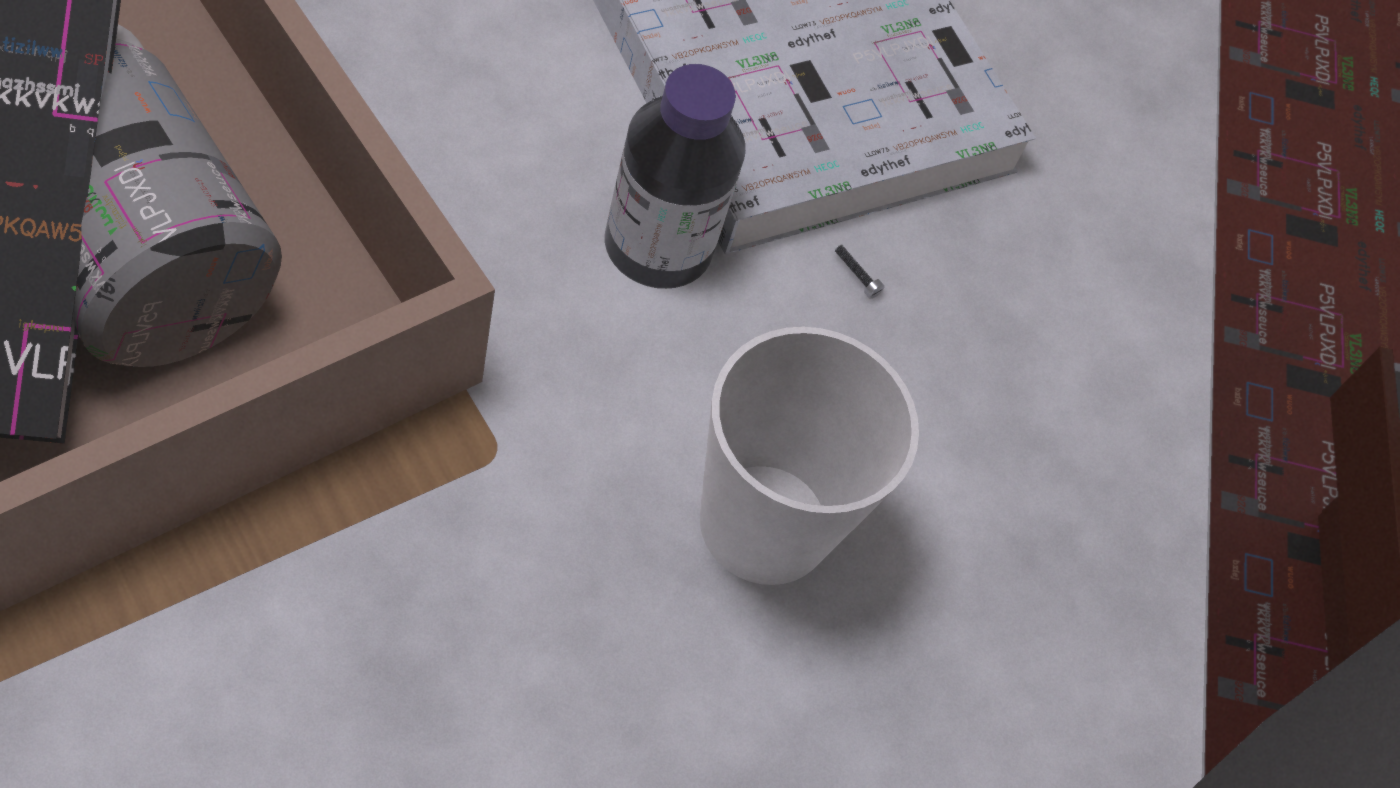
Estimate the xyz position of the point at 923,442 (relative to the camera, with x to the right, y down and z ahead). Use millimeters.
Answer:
(102, 22, 803)

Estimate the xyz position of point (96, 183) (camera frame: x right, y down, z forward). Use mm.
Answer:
(-236, -82, 691)

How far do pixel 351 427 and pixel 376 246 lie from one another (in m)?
0.09

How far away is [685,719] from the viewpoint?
717mm

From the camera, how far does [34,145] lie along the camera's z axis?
2.260 ft

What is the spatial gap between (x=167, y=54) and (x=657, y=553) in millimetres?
336

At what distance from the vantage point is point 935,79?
0.88 meters

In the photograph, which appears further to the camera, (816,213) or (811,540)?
(816,213)

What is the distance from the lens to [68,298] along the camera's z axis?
684 mm

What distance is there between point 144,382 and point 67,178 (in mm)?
98

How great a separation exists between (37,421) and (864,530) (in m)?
0.34

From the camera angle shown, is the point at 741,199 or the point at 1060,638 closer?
the point at 1060,638

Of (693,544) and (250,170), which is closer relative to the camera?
(693,544)

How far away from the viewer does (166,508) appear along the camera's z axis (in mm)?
701

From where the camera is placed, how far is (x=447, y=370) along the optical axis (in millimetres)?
749

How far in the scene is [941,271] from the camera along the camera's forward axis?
33.60 inches

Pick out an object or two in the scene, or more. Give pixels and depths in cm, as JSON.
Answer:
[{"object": "jar", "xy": [164, 226], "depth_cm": 68.4}, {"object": "bolt", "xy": [860, 273], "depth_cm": 83.6}]

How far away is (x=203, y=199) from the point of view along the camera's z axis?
69.8 centimetres
